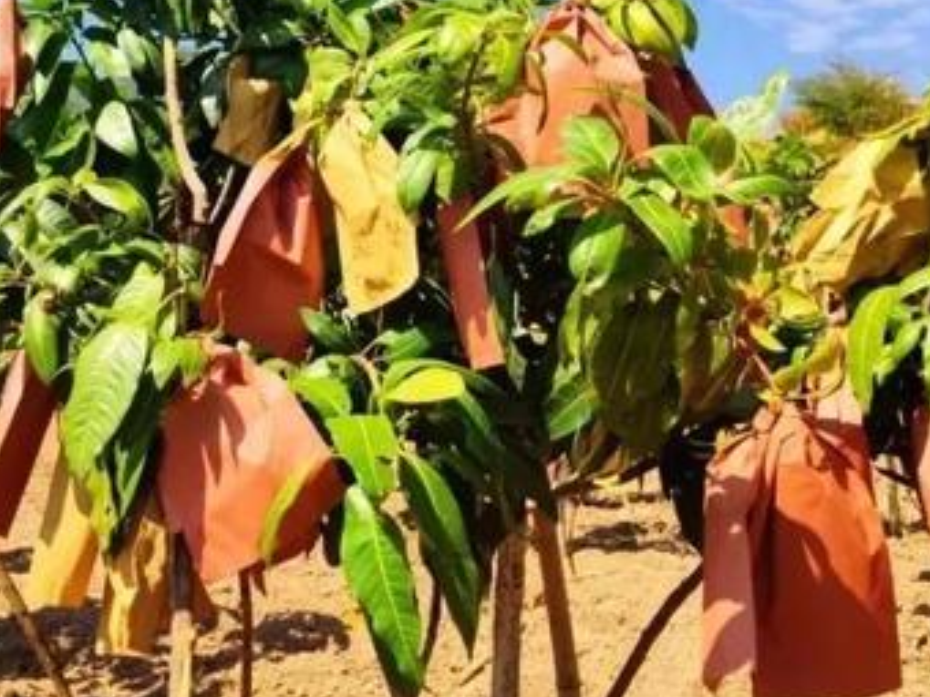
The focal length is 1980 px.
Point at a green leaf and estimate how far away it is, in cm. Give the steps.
Pixel: (384, 589)
Opposite edges: (354, 487), (414, 692)
Span in the image = sqrt((414 - 354)**2 + (692 - 487)**2) = 214 px
Physical span ~ 17.8 cm
Distance from the camera = focal length * physical span / span in the image = 1980 * 17.8 / 214 = 164.7 cm
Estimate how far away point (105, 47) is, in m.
2.099
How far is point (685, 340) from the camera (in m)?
1.750
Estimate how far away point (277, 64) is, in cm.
206.1
